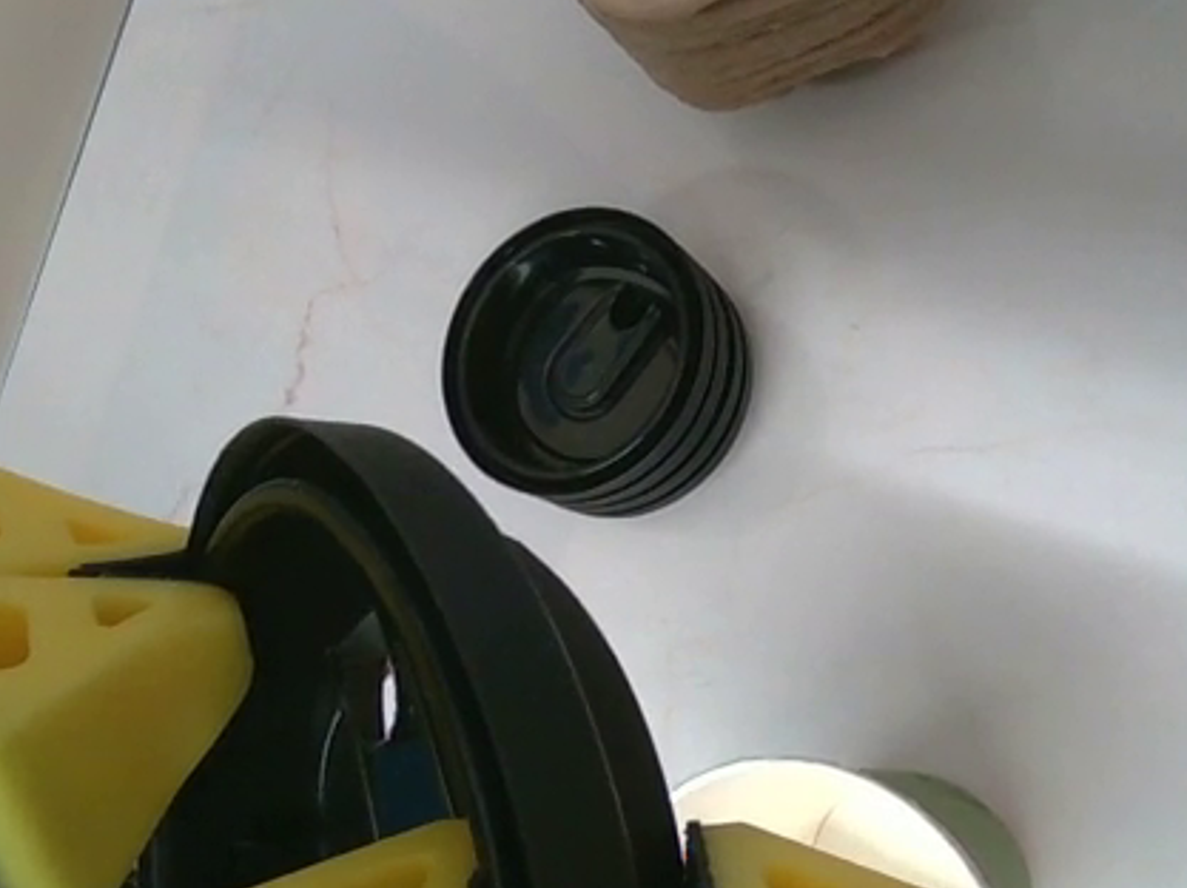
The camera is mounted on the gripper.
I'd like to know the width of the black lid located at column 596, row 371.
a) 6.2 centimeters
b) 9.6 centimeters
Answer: b)
